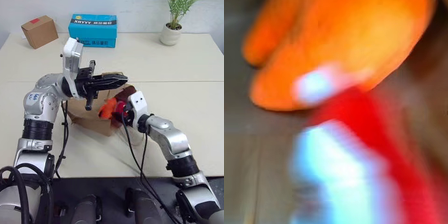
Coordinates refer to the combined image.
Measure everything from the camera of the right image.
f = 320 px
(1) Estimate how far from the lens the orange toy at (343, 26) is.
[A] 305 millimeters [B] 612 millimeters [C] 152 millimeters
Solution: C
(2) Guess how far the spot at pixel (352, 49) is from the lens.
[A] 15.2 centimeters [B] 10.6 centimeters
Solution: A
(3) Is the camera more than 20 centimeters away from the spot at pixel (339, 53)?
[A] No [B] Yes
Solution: A
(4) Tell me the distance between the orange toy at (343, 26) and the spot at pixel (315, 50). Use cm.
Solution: 1.8 centimeters
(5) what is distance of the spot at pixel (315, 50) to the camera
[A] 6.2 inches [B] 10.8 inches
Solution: A
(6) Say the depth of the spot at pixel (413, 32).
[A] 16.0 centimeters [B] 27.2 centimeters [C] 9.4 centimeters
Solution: A
